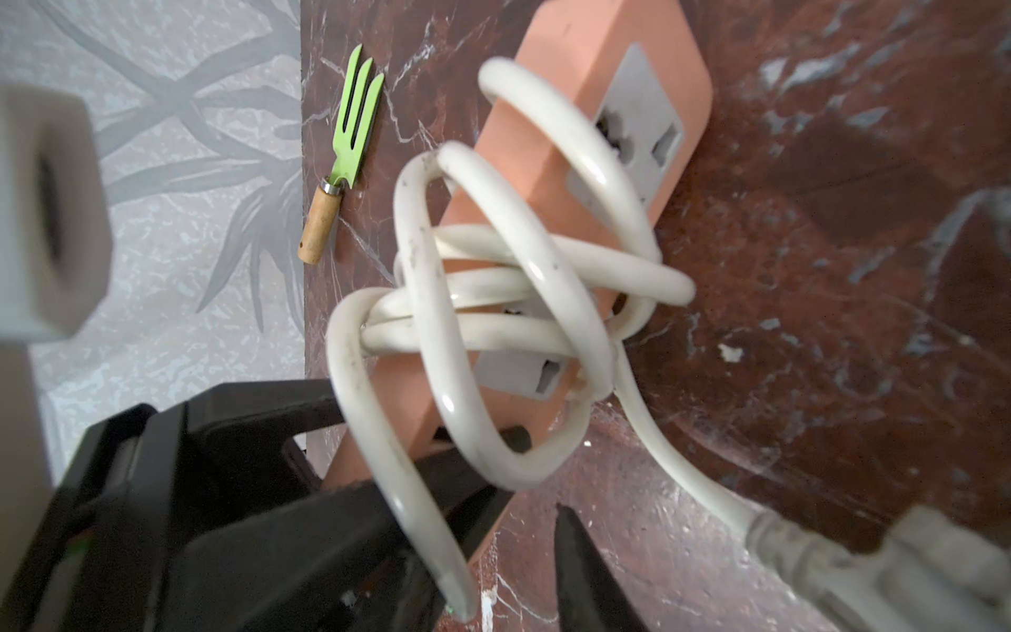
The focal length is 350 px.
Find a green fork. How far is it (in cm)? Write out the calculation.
Position in the image: (356, 115)
Edges: (314, 263), (370, 57)
Size in pixels = √((370 − 314)² + (263 − 57)²) = 213 px
Physical size ≈ 18.5 cm
Depth = focal length × physical size ÷ size in pixels = 350 × 18.5 ÷ 213 = 30.4 cm
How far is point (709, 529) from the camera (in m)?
0.114
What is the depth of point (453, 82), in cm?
20.2
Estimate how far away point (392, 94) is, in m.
0.255
